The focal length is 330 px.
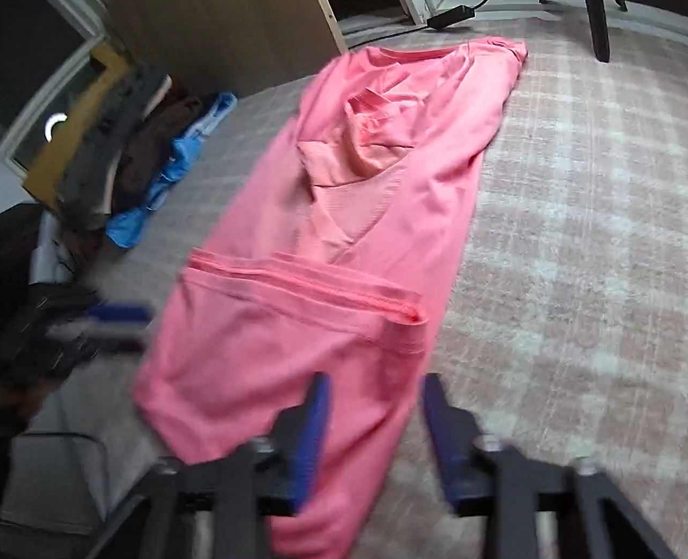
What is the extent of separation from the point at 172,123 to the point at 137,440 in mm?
442

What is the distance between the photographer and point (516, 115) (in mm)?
232

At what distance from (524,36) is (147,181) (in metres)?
0.548

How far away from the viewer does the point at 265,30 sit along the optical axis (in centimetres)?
39.1

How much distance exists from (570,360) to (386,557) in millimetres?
151

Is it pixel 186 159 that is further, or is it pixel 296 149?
pixel 186 159

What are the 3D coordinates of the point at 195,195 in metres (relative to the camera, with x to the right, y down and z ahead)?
(-0.217, -0.122, 0.435)

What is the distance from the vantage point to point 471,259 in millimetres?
195

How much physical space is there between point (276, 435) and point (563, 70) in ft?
1.253

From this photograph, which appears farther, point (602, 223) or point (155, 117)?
point (155, 117)

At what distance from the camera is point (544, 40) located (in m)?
0.265

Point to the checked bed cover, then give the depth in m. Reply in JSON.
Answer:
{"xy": [616, 238], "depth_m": 0.153}

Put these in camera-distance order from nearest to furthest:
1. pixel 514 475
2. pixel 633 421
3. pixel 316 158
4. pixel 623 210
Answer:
1. pixel 514 475
2. pixel 633 421
3. pixel 623 210
4. pixel 316 158

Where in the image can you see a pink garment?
[319,281]

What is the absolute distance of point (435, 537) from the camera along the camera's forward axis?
0.131m

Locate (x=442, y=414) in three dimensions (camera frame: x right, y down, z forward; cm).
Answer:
(2.8, 4.0, 8.9)

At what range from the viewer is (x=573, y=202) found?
0.177 meters

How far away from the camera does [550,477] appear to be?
0.186 ft

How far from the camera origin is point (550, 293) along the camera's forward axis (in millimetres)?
162
